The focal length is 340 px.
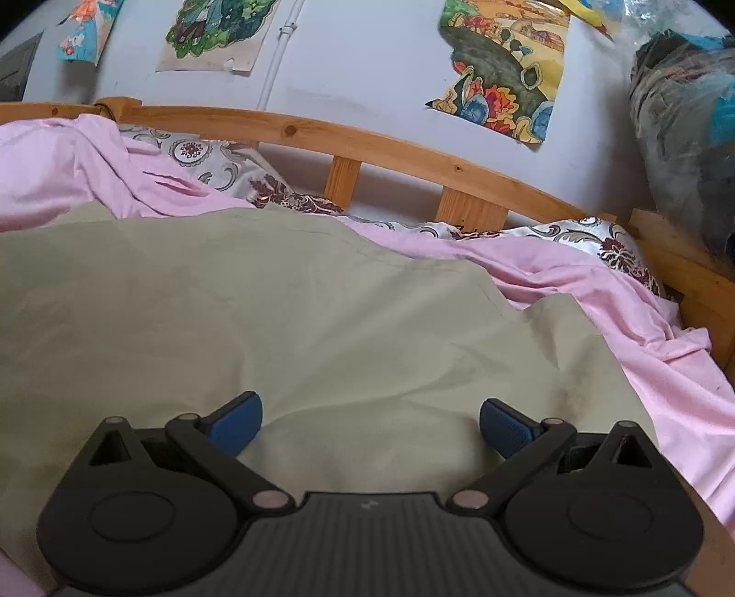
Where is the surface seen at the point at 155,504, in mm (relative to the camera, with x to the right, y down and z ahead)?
(-41, 35, 47)

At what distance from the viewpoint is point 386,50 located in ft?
1.62

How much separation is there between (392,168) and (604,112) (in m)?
0.49

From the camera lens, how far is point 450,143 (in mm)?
559

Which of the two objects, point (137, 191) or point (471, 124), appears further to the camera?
point (471, 124)

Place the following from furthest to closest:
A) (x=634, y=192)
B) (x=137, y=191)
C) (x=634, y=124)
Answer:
(x=634, y=192) → (x=634, y=124) → (x=137, y=191)

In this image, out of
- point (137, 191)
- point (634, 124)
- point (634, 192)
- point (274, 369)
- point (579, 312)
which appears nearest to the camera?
point (274, 369)

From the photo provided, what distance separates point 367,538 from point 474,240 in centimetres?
45.7

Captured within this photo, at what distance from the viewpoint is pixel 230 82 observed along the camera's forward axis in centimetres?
51.7

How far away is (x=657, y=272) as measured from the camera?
41.6 centimetres

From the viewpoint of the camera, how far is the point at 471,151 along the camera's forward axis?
22.14 inches

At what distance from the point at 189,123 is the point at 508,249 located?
590 mm

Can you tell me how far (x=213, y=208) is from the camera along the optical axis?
413 millimetres

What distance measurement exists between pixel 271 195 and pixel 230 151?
118 millimetres

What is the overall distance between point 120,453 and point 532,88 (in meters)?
0.75

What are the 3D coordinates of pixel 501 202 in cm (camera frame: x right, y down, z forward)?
(21.9, -20.0, 52.8)

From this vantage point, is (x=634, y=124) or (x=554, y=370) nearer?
(x=554, y=370)

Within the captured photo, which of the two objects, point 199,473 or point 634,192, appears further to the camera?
point 634,192

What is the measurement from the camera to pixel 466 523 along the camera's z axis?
0.05 metres

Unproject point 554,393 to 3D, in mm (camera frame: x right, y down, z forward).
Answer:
(104, 43, 173)

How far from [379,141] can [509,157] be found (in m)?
0.26

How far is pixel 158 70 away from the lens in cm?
48.9

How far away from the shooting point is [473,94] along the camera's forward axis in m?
0.52
